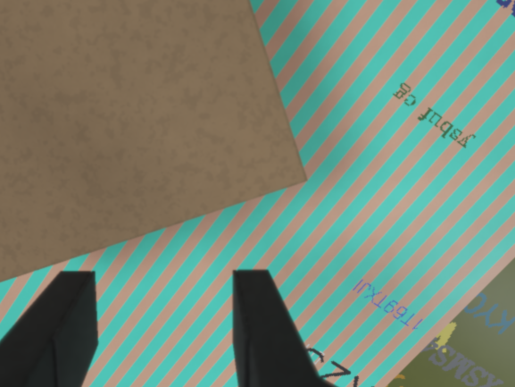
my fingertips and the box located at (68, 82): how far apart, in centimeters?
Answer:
6.8cm away.
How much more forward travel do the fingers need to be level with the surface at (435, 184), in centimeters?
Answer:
That'd be 7.6cm.
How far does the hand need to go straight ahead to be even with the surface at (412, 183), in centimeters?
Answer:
7.6cm ahead.
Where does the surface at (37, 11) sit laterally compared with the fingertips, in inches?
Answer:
I'd say 1.4in to the left.
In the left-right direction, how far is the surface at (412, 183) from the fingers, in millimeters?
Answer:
For the surface at (412, 183): 101mm to the right.
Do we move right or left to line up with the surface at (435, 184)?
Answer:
Right, as far as I can tell.
